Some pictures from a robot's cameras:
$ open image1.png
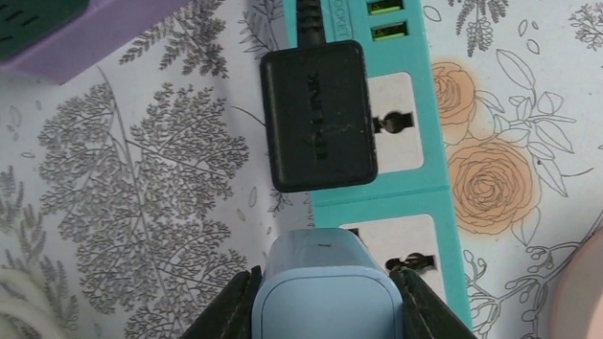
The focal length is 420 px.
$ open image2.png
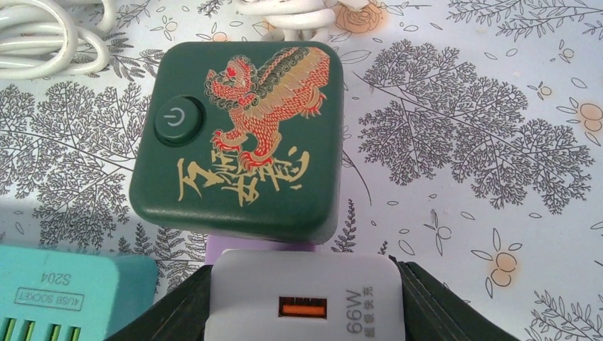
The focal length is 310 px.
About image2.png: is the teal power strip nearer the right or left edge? left
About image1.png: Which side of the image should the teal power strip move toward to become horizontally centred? left
